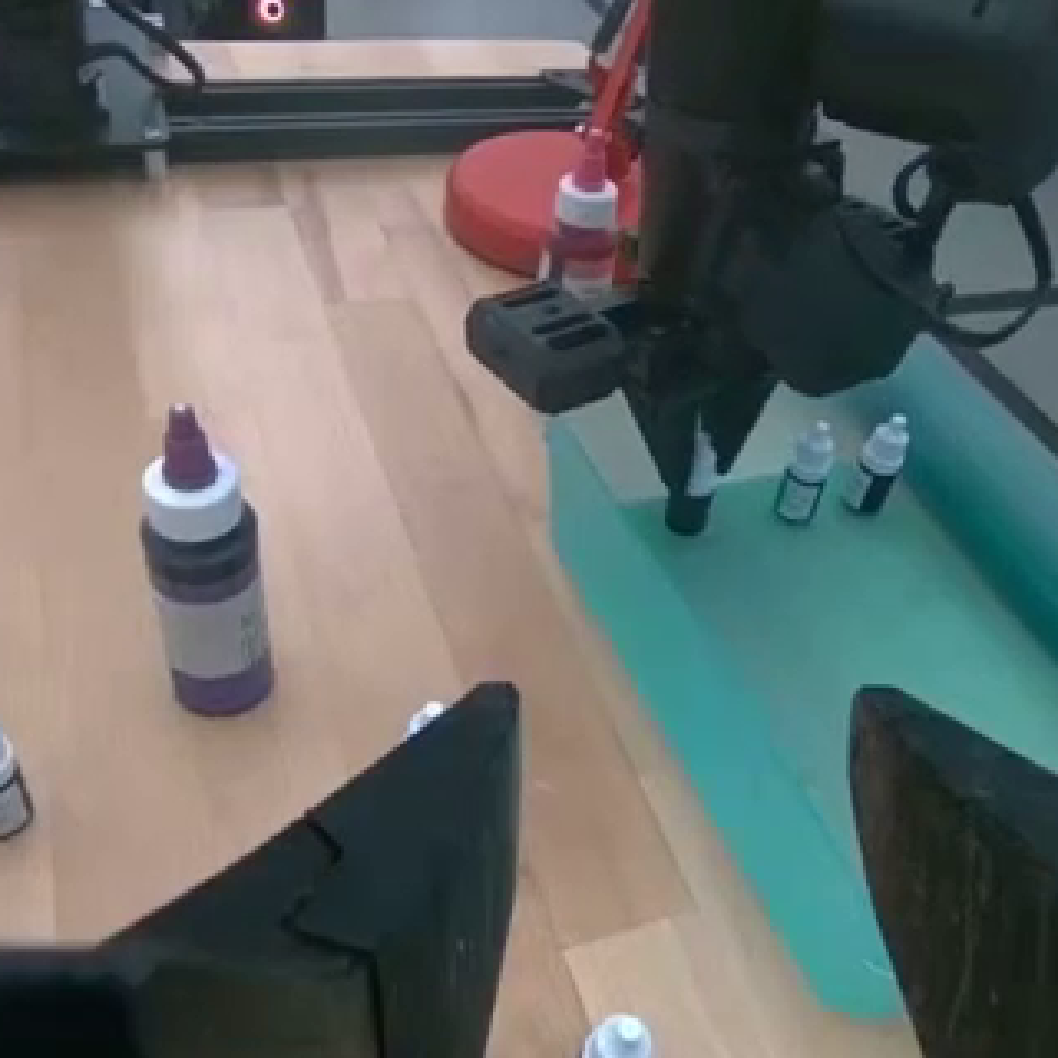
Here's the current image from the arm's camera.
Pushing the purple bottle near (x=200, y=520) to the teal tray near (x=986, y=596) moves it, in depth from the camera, farther
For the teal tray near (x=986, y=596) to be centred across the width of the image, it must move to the left.
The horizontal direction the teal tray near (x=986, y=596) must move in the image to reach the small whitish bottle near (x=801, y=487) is left.
